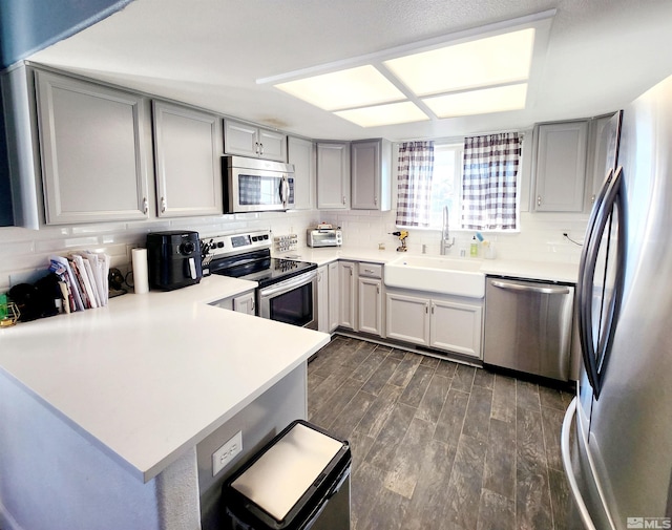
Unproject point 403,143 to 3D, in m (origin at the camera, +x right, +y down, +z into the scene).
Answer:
(0.74, -1.34, 3.90)

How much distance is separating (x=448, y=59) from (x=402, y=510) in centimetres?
218

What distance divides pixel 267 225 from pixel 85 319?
2042mm

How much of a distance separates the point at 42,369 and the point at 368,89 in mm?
2064

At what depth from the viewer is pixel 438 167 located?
384 centimetres

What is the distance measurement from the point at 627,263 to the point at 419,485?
155 cm

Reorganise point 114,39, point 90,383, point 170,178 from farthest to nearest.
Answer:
point 170,178 → point 114,39 → point 90,383

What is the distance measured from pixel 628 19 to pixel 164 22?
1.71m

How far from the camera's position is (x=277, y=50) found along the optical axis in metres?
1.55

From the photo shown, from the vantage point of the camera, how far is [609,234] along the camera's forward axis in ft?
3.74

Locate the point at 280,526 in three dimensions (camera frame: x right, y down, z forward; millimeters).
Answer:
(-150, 714, 970)

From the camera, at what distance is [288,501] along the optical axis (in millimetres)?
1043

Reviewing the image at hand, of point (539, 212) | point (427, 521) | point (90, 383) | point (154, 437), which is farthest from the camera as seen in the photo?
point (539, 212)

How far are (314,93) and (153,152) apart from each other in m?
1.07

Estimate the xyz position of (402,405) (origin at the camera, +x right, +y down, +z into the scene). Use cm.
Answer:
(49, 104, 262)

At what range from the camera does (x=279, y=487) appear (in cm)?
109

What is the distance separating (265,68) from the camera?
5.76 ft

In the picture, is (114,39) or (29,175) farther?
(29,175)

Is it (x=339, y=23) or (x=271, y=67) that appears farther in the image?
(x=271, y=67)

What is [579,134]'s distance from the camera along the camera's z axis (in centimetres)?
284

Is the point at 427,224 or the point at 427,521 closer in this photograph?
the point at 427,521

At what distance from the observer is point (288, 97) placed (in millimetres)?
2207

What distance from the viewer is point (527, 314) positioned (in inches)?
113
